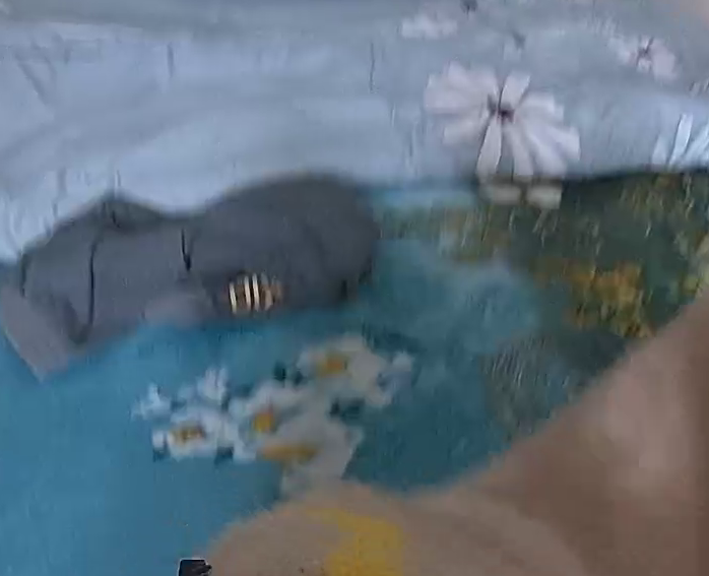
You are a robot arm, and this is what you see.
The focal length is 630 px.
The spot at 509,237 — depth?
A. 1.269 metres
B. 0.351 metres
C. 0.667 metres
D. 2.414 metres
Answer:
C. 0.667 metres
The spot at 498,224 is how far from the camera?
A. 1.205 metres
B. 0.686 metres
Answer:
B. 0.686 metres
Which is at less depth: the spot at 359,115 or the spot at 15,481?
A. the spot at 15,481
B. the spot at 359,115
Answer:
A. the spot at 15,481
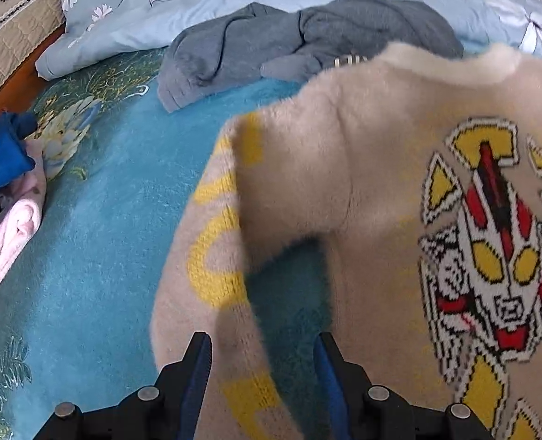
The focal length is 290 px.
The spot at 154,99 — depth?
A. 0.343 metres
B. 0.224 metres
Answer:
A. 0.343 metres
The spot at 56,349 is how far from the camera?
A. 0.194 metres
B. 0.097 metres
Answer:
A. 0.194 metres
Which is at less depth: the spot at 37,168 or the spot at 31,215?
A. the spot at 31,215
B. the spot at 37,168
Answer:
A. the spot at 31,215
